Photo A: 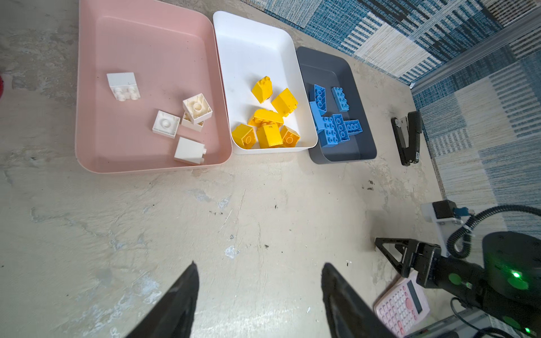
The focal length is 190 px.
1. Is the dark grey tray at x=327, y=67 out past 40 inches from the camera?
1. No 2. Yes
1
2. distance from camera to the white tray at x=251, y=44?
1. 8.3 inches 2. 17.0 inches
2
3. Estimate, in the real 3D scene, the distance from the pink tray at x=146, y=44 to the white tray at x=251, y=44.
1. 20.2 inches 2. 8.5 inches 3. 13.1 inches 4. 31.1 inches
2
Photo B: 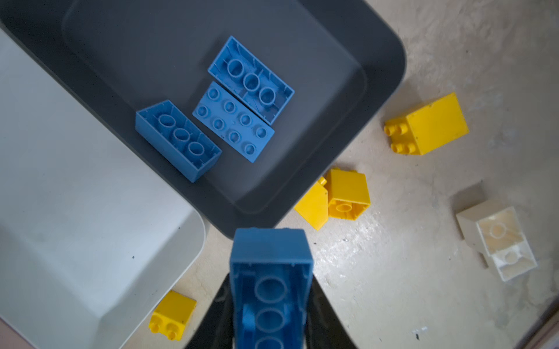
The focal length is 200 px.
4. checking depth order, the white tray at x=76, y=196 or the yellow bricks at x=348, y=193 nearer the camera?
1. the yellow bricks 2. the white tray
1
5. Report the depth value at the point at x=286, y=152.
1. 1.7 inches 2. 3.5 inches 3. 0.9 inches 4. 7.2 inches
4
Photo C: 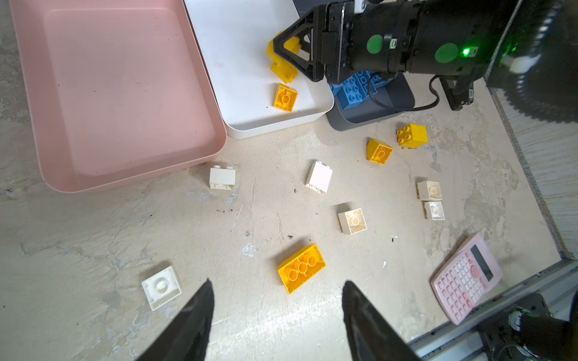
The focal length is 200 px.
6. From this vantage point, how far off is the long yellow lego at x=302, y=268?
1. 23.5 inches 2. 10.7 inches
2
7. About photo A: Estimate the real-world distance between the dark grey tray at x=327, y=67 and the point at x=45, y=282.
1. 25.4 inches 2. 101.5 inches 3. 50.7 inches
1
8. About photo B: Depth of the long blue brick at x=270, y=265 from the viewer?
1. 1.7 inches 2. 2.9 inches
2
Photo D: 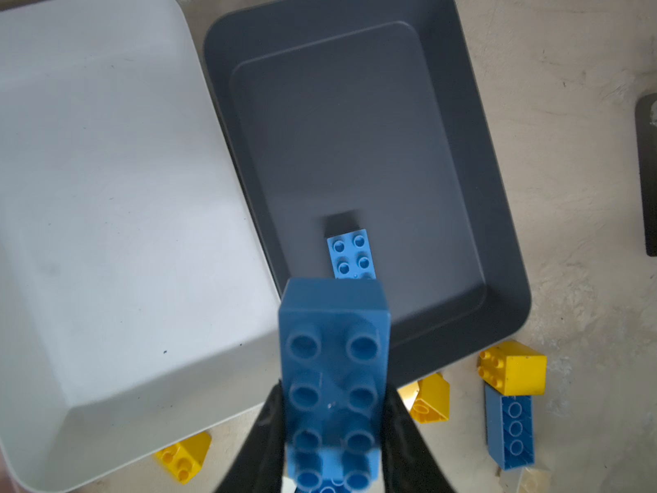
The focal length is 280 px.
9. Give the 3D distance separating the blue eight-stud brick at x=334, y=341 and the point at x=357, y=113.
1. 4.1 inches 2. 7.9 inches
2
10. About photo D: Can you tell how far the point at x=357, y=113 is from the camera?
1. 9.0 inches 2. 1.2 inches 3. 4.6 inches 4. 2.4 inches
1
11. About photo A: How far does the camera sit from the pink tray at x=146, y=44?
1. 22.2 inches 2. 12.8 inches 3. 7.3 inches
2
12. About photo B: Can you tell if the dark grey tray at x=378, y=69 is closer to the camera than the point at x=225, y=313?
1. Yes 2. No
2
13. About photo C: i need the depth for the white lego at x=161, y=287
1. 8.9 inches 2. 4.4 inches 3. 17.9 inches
1
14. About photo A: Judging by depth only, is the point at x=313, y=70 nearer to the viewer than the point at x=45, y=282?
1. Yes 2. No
2
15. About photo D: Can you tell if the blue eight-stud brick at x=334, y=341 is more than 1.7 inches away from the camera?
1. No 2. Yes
2
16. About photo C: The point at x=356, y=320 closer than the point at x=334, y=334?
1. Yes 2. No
1
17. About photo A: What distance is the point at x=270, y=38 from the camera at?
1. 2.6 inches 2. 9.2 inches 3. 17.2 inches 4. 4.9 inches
3
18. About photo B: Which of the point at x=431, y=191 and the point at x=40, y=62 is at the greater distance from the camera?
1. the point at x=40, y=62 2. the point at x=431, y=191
2
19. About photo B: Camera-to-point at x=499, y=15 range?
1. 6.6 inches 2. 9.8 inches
1
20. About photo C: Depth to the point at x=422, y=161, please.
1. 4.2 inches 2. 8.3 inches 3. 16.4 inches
3
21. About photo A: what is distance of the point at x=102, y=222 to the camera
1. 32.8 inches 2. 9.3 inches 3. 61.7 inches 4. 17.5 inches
2
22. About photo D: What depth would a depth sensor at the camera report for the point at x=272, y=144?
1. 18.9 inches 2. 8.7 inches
2
